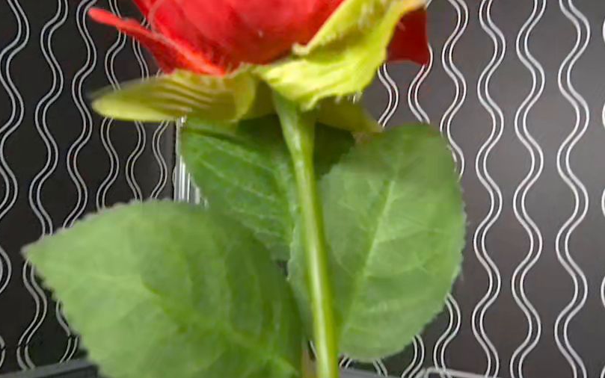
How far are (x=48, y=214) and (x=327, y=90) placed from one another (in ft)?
1.891

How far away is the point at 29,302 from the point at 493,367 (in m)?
0.502

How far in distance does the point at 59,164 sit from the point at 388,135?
0.581m

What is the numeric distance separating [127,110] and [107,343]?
0.033 metres

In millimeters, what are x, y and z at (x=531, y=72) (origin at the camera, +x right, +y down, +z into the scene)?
(240, -114, 517)

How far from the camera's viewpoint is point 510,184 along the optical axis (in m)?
0.518

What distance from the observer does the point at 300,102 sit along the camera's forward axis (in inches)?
3.11

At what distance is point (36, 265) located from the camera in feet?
0.227

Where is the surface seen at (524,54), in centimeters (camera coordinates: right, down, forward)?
(23.6, -13.3, 52.3)

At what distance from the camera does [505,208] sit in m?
0.518

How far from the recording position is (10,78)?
1.777ft

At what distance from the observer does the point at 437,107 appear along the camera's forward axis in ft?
1.879

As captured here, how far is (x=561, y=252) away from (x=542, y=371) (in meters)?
0.113

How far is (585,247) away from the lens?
0.472 meters

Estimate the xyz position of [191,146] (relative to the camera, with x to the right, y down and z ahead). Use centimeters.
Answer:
(-1.9, -0.7, 9.0)

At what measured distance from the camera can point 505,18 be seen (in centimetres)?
53.7

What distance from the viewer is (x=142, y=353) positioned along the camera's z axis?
6.9 centimetres
